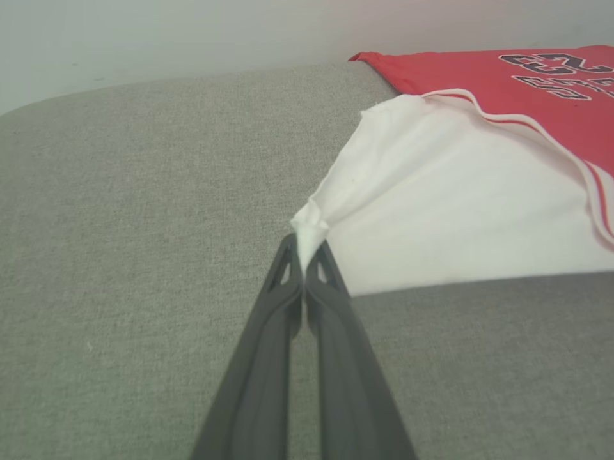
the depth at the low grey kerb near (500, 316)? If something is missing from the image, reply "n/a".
n/a
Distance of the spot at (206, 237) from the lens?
Approximately 197 mm.
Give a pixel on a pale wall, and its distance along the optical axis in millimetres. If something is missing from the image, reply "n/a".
(132, 31), 435 mm
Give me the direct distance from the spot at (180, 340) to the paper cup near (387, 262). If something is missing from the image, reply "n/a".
n/a
